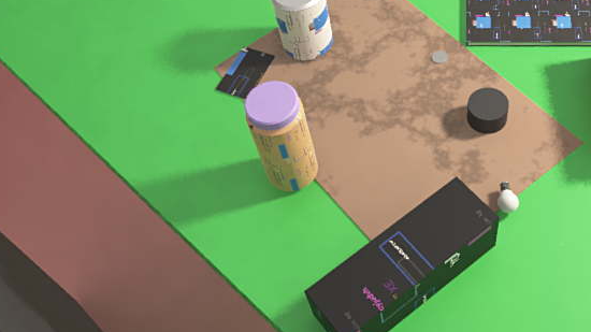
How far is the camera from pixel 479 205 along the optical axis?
0.81 meters

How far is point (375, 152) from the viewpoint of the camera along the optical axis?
3.149 ft

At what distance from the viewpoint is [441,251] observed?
2.595ft

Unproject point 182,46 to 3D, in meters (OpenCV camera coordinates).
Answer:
(-0.171, -0.181, 1.119)

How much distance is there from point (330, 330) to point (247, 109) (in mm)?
263

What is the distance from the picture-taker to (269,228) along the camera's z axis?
0.93 meters

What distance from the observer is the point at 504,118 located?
0.93 meters

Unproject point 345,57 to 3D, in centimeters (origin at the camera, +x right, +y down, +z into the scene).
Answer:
(7.2, -15.7, 105.4)

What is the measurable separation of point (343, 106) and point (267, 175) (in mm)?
151

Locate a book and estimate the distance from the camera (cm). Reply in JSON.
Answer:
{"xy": [537, 6], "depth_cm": 103.6}

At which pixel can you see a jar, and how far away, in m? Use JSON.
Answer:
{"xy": [280, 135], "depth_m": 0.838}

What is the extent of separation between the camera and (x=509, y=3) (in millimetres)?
1048

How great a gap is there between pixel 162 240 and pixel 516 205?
131.1 centimetres

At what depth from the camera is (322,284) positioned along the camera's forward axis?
795 millimetres

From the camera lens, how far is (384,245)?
806mm
